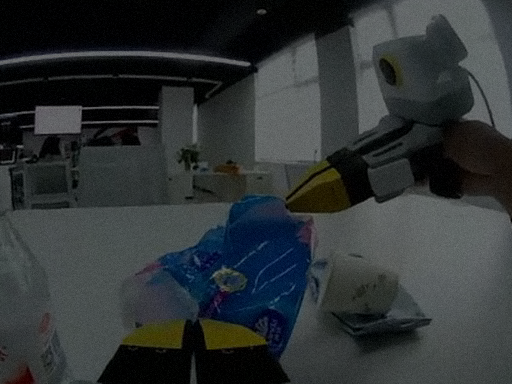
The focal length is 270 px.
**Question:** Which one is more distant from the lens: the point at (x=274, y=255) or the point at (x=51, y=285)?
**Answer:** point at (x=51, y=285)

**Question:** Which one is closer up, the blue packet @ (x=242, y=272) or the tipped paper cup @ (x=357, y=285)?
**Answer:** blue packet

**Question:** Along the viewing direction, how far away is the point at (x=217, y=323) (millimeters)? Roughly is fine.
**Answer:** 102

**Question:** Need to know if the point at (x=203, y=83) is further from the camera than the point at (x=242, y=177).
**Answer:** yes

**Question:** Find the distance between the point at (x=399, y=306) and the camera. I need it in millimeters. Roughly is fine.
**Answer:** 288

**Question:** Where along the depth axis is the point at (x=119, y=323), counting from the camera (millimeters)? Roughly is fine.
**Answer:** 246

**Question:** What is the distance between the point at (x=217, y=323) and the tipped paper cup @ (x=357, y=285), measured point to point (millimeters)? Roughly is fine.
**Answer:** 204

